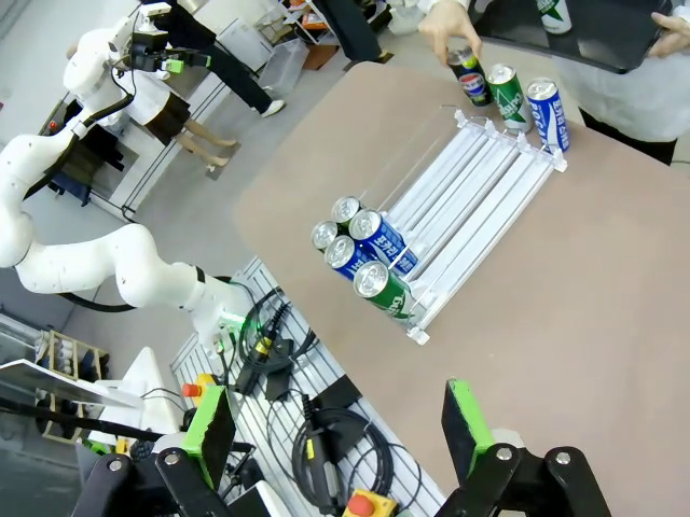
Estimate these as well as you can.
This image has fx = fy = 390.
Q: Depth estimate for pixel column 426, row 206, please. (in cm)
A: Estimated at 68 cm.
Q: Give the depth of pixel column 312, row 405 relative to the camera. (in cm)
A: Estimated at 80 cm.
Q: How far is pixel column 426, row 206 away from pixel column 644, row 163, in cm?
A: 39 cm or so.
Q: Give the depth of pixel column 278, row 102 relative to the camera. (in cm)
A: Its depth is about 307 cm.
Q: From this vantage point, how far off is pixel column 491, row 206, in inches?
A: Estimated at 24 in.
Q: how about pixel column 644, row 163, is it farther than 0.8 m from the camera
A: No
